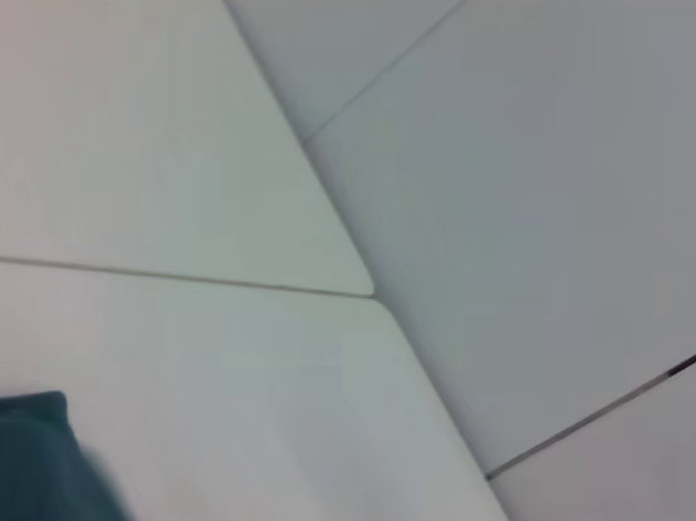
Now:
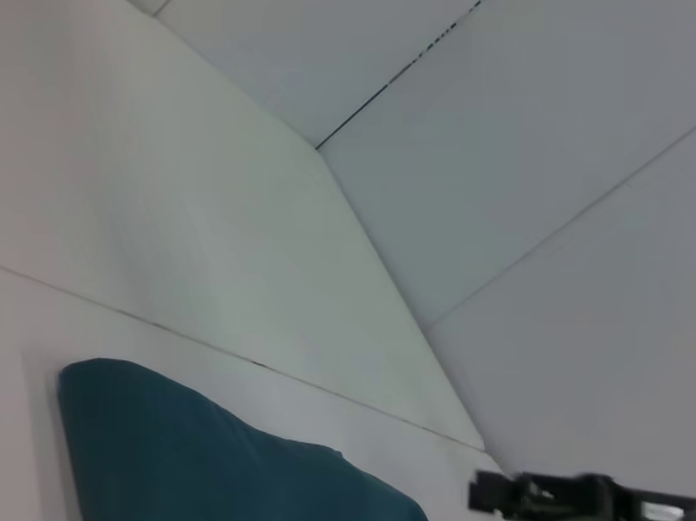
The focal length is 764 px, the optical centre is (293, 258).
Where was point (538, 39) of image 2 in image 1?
out of view
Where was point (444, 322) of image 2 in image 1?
[327, 129]
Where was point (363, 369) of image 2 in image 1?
[177, 218]
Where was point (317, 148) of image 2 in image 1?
out of view
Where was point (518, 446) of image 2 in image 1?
[417, 284]
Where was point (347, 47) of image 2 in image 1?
out of view
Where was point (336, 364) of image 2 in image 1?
[118, 220]
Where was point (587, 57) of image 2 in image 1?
out of view
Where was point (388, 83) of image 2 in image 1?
out of view
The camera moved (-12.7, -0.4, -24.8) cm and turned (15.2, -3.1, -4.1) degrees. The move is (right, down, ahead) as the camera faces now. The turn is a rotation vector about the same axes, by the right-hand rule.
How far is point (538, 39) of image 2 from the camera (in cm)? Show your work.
Match in image 1: out of view, so can't triangulate
Depth: about 108.0 cm
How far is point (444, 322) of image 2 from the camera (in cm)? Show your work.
Match in image 1: (327, 129)
Lens distortion: small
Corrected for the turn = (327, 129) rotated by (-15.2, 3.1, 4.1) degrees = (370, 337)
Disparity in x = 370 - 444 = -74 px
Pixels from centre = 370 - 293 = 77 px
Depth = (focal length * move right - pixels from centre * move ahead) / disparity = (764 * (-12.7) - 77 * (-24.8)) / (-74) = (-9702.8 - (-1909.6)) / (-74) = -7793.2 / (-74) = 105.3 cm
